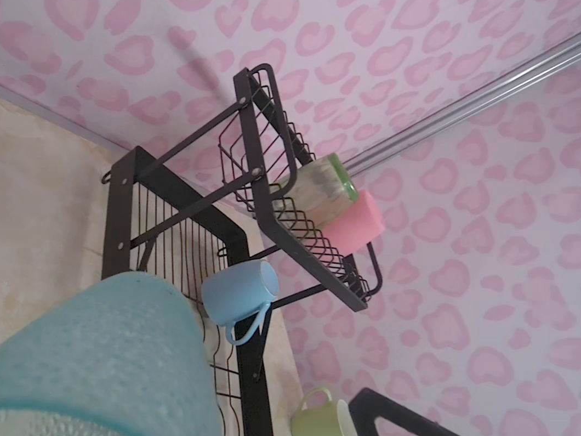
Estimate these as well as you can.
farther from camera: the spot at <313, 66> than the spot at <518, 107>? Nope
I want to know how far the spot at <344, 379> is from the camera. (Unit: cm) 84.6 centimeters
distance from camera to the spot at <525, 5> in cm? 69.2 centimeters
Hey, which is nearer the camera, the spot at <177, 182> or the spot at <452, 228>? The spot at <177, 182>
What depth would a depth sensor at the camera report for the spot at <530, 426> in cm? 71.3 centimeters
